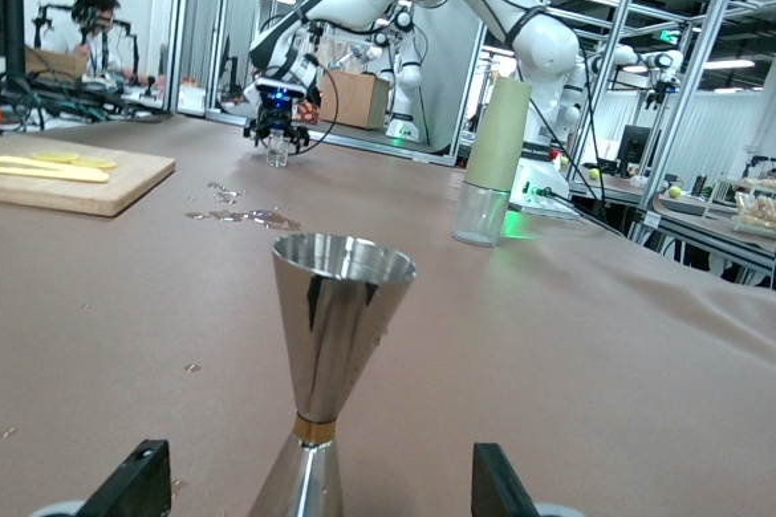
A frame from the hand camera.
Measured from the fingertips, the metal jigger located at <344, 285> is 2.3 in away.
